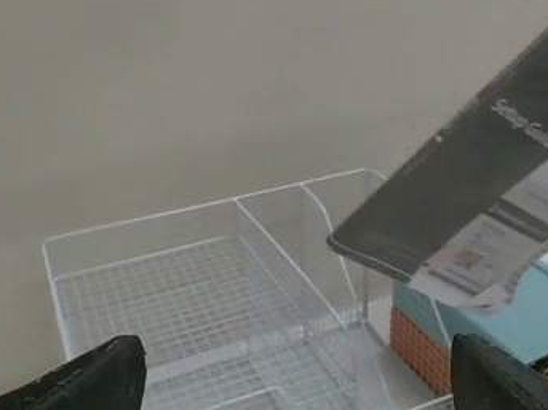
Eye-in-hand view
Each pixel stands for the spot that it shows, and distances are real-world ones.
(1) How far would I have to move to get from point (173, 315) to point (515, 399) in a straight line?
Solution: About 0.749 m.
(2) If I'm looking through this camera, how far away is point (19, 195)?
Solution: About 0.709 m.
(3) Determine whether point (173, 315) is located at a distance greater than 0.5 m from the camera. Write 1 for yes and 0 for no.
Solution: 1
